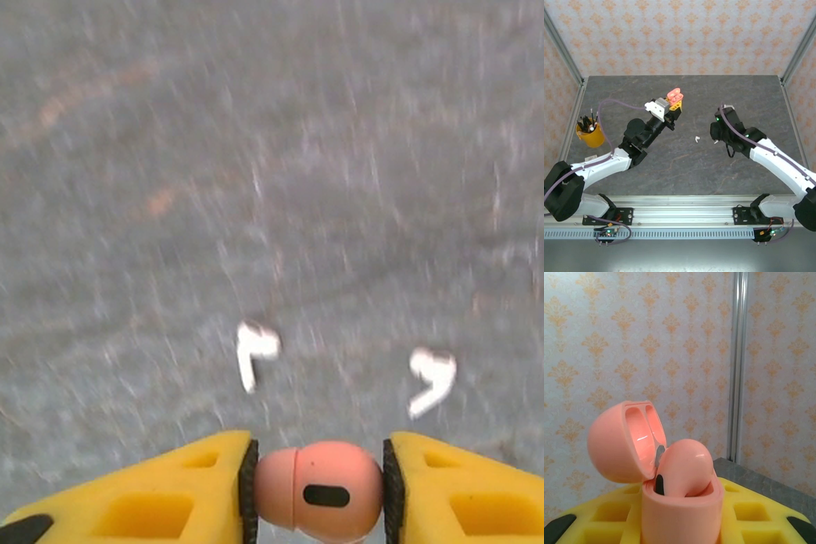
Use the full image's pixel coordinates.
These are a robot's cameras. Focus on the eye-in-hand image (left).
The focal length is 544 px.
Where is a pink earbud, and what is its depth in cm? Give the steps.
Position in the image: (324, 494)
Edge pixels: (283, 449), (362, 541)
Size in pixels = √((362 − 283)² + (541 − 449)²) = 121 px
Physical size ≈ 1.9 cm
Distance = focal length × physical size ÷ size in pixels = 544 × 1.9 ÷ 121 = 8.5 cm
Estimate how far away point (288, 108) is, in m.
0.335
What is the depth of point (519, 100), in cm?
31.2
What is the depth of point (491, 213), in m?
0.293
